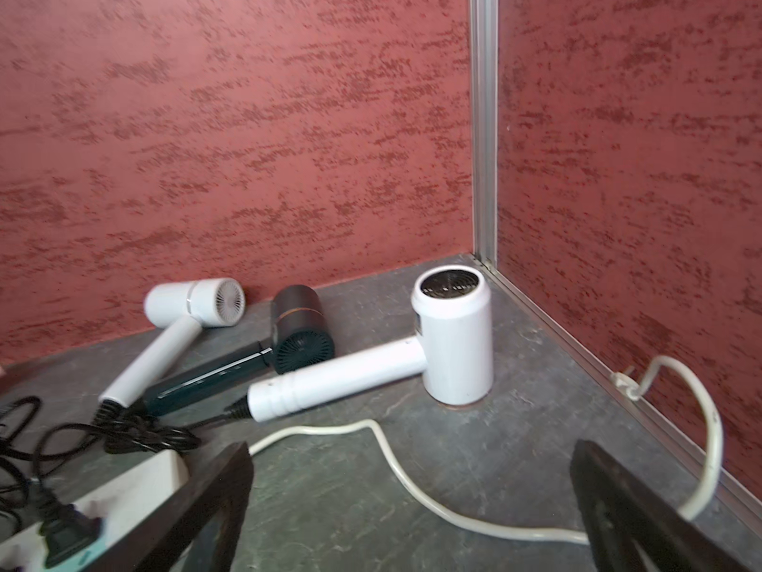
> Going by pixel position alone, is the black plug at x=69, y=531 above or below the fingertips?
below
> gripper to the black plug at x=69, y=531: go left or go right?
left
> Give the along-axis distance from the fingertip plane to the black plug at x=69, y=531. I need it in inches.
2.2
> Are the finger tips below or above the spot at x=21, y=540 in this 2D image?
above
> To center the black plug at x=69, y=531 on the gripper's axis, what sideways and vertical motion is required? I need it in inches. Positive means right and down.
[-9.0, 5.7]
